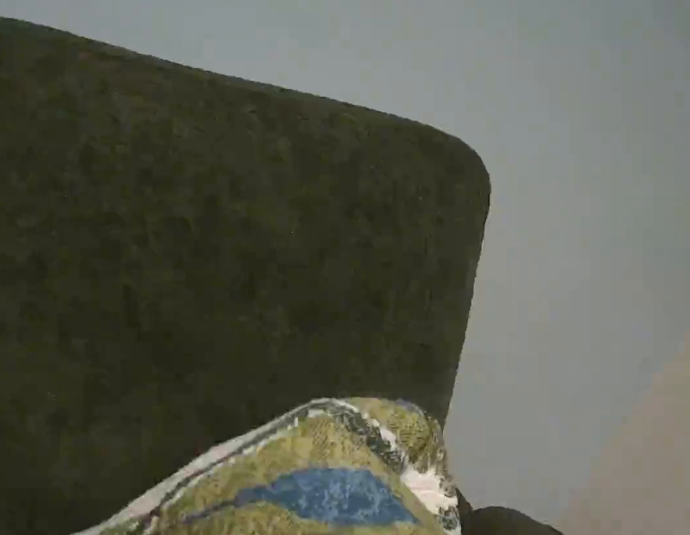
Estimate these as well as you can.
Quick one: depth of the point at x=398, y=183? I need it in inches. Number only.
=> 17.2
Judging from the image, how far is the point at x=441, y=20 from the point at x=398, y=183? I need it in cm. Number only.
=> 41.9
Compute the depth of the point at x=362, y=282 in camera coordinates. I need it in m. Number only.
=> 0.413
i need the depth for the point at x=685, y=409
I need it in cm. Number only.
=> 126.6
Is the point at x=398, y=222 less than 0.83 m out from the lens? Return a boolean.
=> True
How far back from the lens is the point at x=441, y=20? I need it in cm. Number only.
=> 77.8
